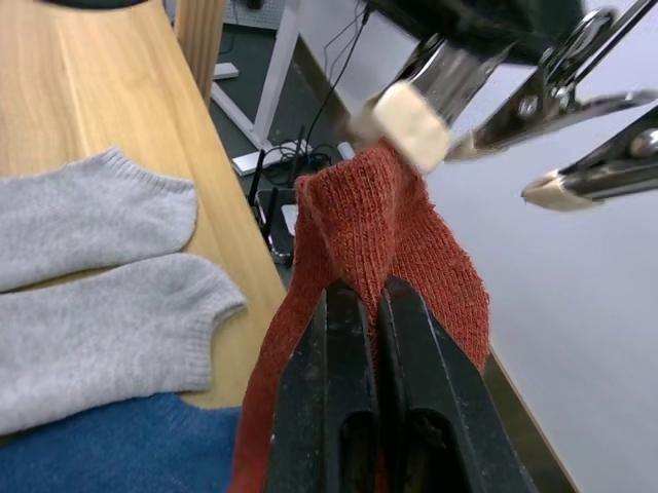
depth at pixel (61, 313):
20.3 centimetres.
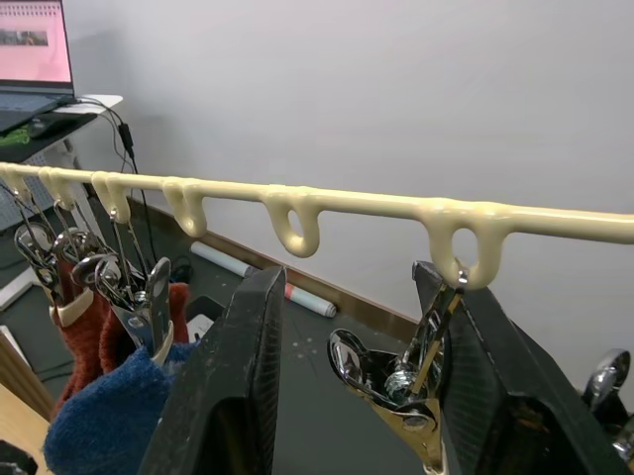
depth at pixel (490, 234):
6.7 centimetres.
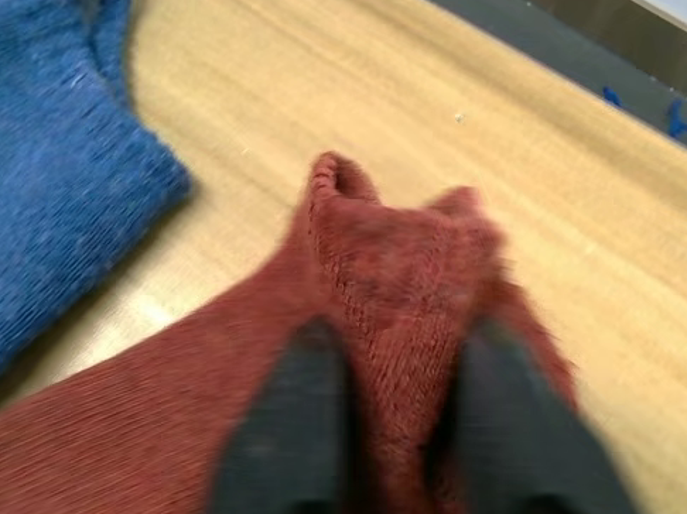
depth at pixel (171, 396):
10.0 centimetres.
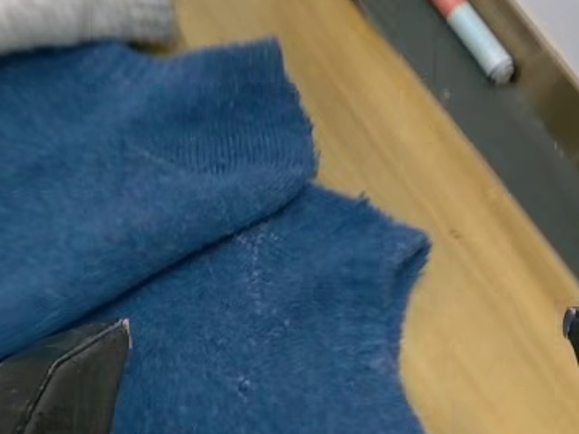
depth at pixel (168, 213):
15.6 centimetres.
